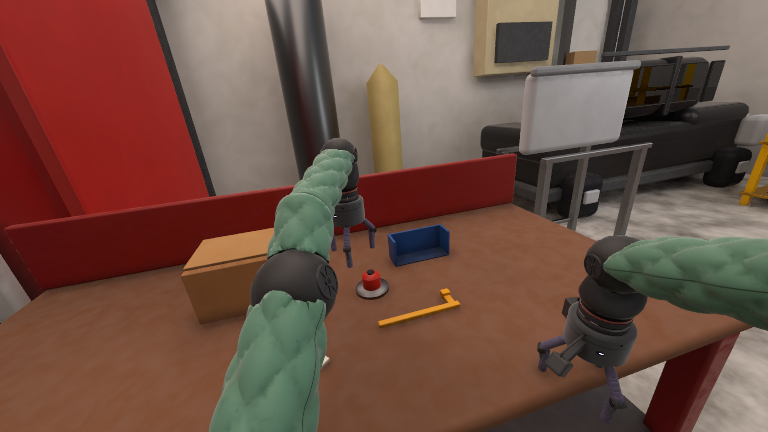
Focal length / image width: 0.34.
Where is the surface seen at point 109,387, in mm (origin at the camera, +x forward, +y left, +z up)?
(548, 528, -330)

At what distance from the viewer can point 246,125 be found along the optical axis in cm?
392.9

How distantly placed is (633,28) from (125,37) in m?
7.131

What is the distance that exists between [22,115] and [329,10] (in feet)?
12.317

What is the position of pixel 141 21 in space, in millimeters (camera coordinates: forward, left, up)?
(1701, 1448, 1162)

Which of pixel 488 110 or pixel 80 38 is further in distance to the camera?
pixel 488 110

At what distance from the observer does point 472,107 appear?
4729mm

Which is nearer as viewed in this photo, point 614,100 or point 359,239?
point 359,239

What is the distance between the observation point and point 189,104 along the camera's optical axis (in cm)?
367.5

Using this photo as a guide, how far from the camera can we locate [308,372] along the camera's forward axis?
26.2cm

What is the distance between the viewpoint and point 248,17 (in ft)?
11.609

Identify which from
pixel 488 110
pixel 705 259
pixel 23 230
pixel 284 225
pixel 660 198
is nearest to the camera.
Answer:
pixel 705 259

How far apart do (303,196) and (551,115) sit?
2172 millimetres

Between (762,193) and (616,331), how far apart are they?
4464mm

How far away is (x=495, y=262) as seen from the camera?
2.768ft

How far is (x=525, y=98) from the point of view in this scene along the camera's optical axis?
1.958 m

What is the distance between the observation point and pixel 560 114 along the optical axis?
2.019m

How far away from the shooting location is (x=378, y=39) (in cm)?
401.1

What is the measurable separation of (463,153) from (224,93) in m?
3.728

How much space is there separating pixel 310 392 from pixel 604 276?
37.4 centimetres

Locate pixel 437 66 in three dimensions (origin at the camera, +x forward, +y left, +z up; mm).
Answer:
(4354, -818, 2285)

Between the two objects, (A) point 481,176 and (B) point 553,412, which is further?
(A) point 481,176

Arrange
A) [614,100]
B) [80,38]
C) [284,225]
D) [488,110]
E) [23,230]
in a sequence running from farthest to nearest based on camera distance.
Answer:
1. [488,110]
2. [614,100]
3. [80,38]
4. [23,230]
5. [284,225]
